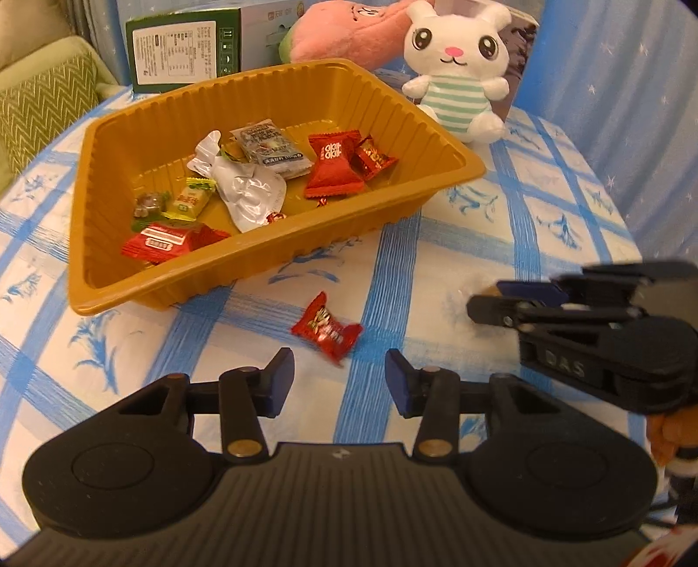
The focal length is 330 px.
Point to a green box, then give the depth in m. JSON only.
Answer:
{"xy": [183, 47], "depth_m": 0.321}

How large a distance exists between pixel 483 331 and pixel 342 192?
0.150m

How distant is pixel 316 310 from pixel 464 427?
11.4cm

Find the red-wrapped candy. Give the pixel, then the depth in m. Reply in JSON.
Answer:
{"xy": [325, 327], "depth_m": 0.181}

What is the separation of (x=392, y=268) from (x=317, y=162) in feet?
0.354

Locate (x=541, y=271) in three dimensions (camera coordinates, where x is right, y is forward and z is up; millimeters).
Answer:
(176, 247, 4)

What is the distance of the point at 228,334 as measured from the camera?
0.189m

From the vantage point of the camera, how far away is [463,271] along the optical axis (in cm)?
23.8

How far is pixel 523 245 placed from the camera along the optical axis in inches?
10.32

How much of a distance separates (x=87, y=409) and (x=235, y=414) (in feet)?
0.510

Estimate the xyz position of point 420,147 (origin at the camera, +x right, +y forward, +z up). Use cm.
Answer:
(6.5, 24.4, 10.4)

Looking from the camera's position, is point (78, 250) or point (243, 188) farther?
point (243, 188)

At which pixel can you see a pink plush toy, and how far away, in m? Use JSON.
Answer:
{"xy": [344, 37], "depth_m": 0.343}

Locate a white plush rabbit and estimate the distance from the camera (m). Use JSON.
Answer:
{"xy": [458, 65], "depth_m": 0.281}

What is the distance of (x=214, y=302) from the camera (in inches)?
7.88

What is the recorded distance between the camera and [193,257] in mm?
141

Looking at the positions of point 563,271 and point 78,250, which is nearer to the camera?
point 78,250

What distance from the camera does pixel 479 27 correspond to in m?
0.255

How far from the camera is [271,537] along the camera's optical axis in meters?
0.038

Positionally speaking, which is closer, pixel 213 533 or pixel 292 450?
pixel 213 533

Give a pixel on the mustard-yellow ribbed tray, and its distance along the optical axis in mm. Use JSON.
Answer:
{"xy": [279, 257], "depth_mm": 209}

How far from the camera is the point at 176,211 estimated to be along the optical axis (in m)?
0.229
